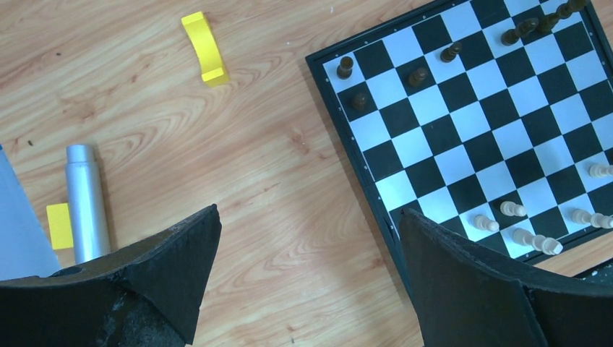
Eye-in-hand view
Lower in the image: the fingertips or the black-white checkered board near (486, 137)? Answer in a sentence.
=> The fingertips are lower in the image.
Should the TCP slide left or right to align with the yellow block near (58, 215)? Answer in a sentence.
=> To line up with the yellow block near (58, 215), the gripper must shift left.
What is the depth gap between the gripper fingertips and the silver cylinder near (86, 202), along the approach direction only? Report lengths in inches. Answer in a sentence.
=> Depth-wise, along the approach, the silver cylinder near (86, 202) lies in front of the fingers by 4.3 inches.
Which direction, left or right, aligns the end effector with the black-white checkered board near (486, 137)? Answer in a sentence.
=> The lateral correction needed for the black-white checkered board near (486, 137) is to the right.
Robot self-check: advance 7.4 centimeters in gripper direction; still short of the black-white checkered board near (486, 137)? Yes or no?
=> Yes.
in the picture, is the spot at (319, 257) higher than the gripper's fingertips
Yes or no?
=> No.
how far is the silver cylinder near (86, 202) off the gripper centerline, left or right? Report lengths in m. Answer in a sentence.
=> The side-to-side move that centers the gripper on the silver cylinder near (86, 202) is 0.248 meters left.
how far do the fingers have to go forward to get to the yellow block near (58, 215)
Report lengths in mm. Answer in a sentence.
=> The remaining forward travel before the fingers are even with the yellow block near (58, 215) is 102 millimeters.
